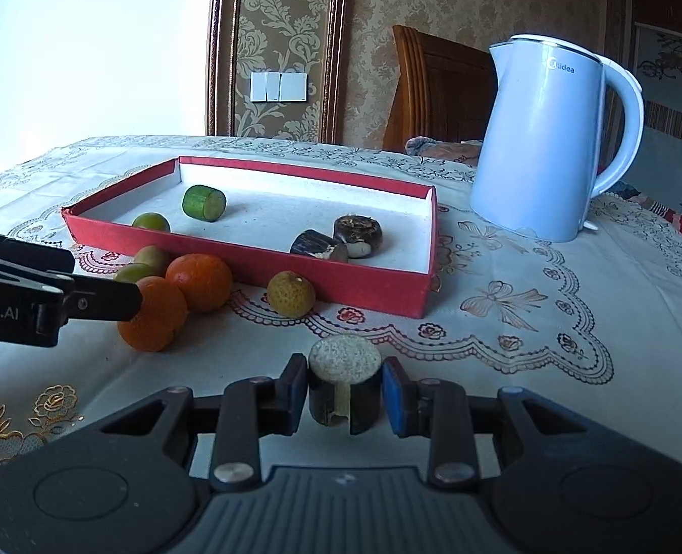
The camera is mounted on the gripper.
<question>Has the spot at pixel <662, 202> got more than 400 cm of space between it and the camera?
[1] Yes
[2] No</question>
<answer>2</answer>
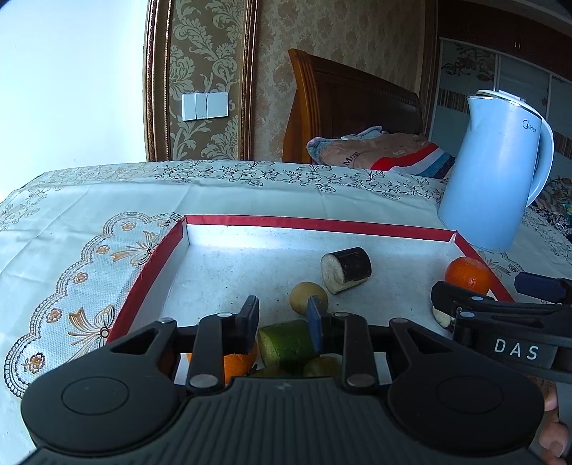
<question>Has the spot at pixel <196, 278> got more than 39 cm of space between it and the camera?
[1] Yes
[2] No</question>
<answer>2</answer>
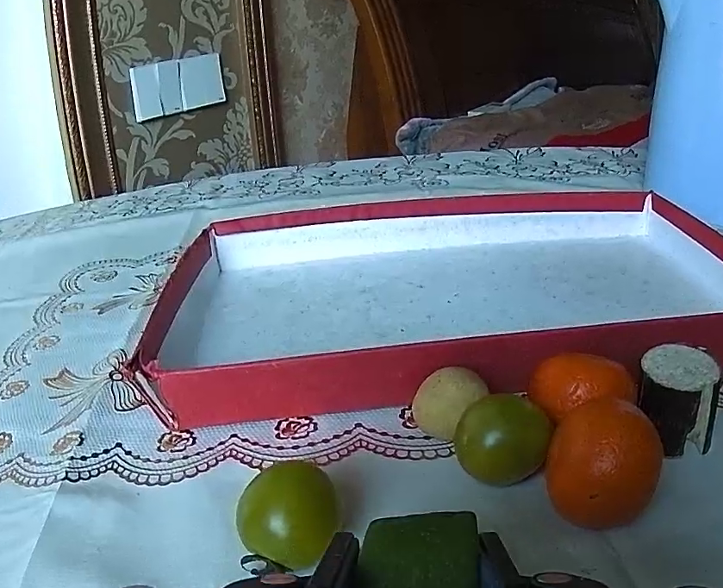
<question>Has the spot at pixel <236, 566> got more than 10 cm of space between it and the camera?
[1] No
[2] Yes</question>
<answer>2</answer>
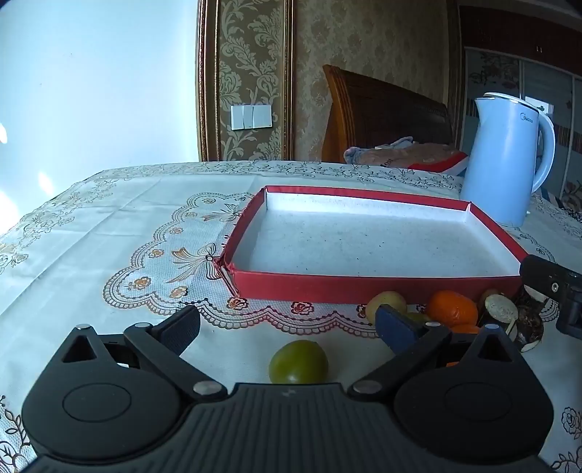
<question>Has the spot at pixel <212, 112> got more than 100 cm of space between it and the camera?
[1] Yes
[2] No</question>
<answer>2</answer>
